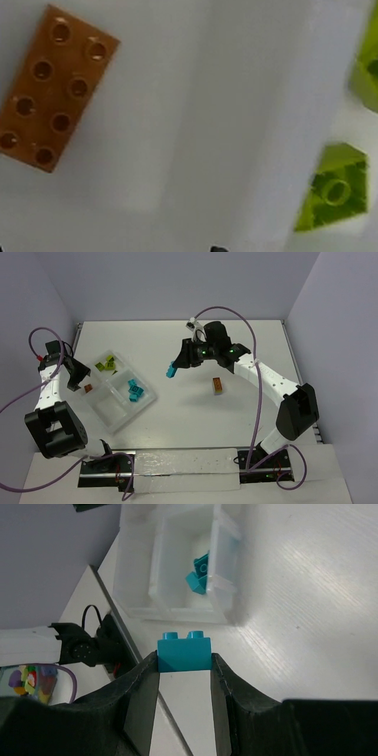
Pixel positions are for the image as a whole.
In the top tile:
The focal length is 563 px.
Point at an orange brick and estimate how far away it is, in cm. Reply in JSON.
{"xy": [52, 88], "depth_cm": 23.0}
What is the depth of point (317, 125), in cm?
18.7
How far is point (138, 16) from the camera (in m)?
0.235
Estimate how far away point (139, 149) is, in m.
0.259
